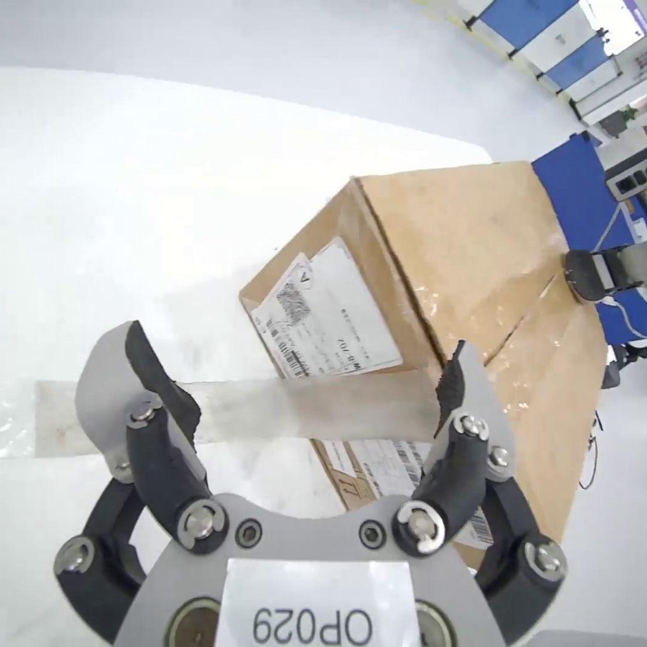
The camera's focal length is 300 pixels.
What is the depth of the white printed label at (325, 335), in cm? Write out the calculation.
True span ~ 8.2 cm
Edge pixels: (290, 265), (345, 375)
Span in pixels = sqrt((345 - 290)**2 + (375 - 265)**2) = 123 px
Depth = focal length * true span / span in pixels = 300 * 8.2 / 123 = 20.0 cm
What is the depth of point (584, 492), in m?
2.060
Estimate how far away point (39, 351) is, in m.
0.181
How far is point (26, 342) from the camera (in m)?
0.178
